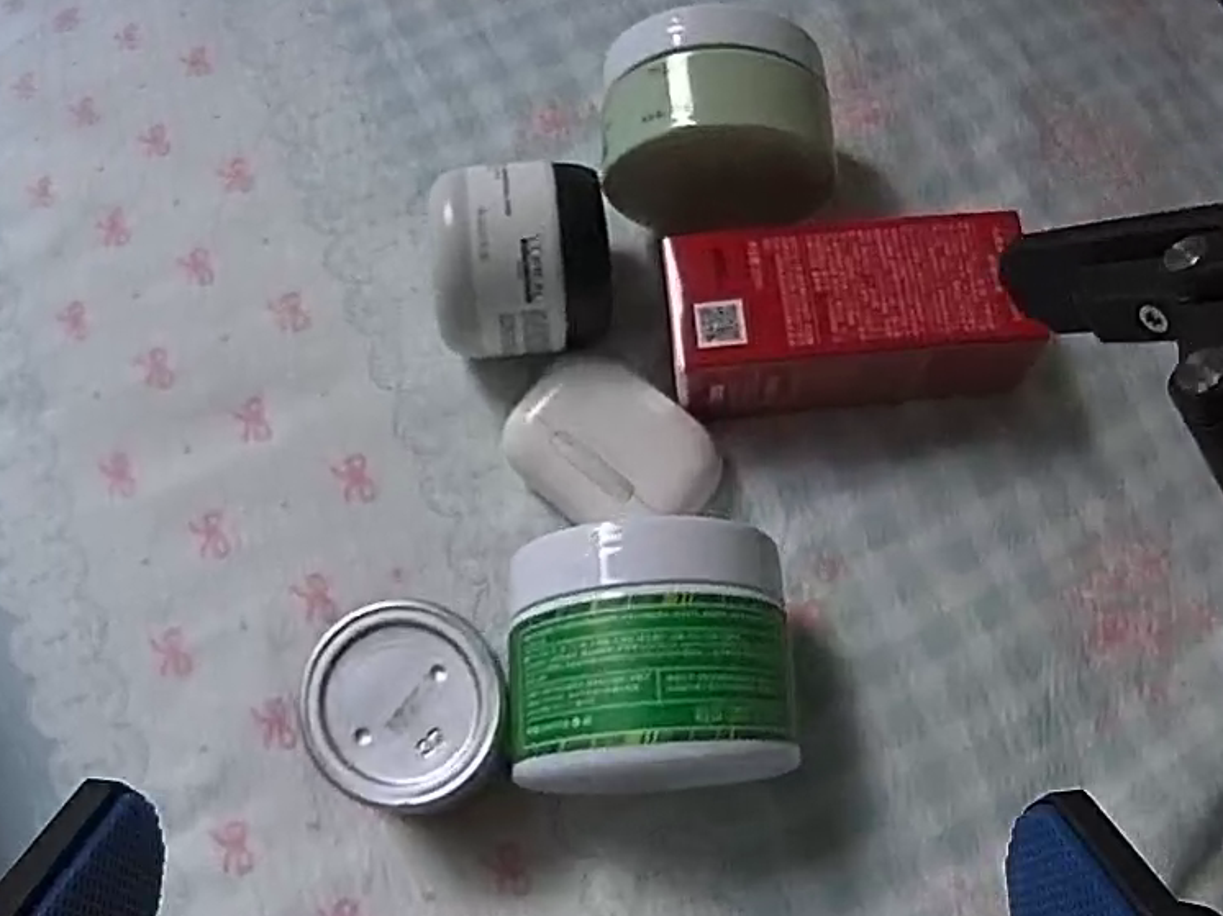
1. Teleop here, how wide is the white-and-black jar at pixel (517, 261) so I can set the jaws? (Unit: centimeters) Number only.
4.7
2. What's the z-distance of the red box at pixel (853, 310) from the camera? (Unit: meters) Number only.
0.260
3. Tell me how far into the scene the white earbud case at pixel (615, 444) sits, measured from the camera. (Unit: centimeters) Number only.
27.6
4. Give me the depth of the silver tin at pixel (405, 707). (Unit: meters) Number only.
0.241
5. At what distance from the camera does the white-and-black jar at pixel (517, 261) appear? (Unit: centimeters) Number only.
25.9
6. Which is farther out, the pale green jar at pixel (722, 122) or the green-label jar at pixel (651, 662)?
pale green jar
